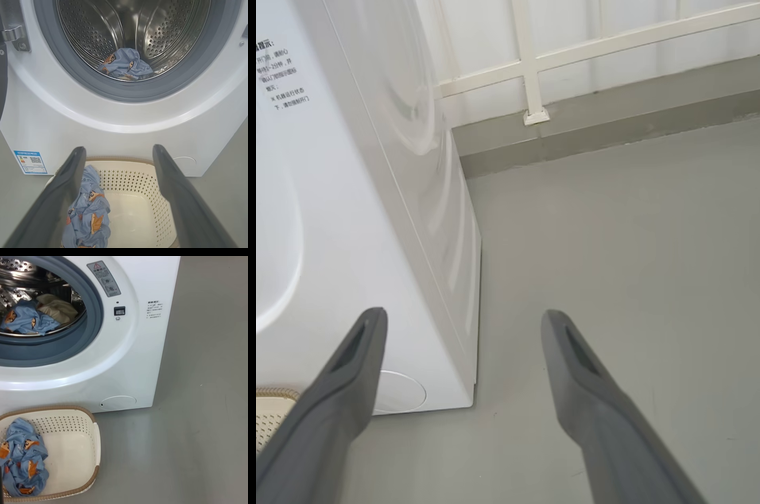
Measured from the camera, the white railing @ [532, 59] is 100 centimetres away.
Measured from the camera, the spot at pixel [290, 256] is 37 centimetres away.
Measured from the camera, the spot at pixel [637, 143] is 102 centimetres away.
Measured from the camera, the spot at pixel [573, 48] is 101 centimetres away.
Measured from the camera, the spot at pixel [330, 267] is 37 centimetres away.
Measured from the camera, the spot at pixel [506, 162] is 103 centimetres away.
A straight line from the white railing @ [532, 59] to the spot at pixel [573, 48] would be 10 centimetres long.
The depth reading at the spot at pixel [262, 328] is 42 centimetres.
